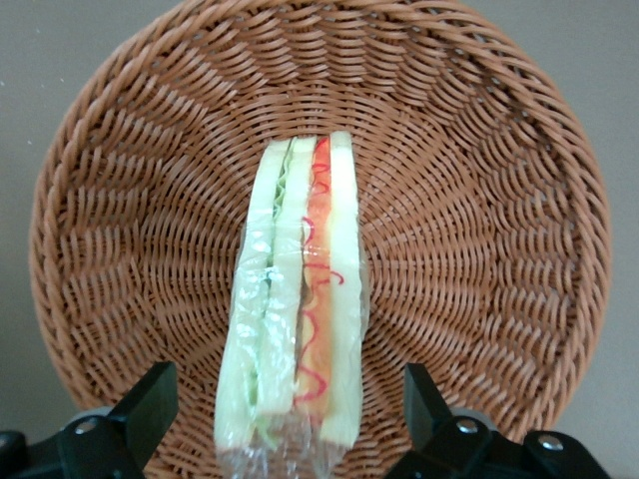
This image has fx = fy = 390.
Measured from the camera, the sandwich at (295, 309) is 14.8 cm away.
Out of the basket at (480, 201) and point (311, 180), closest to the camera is point (311, 180).
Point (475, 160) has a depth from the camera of 22.4 cm.
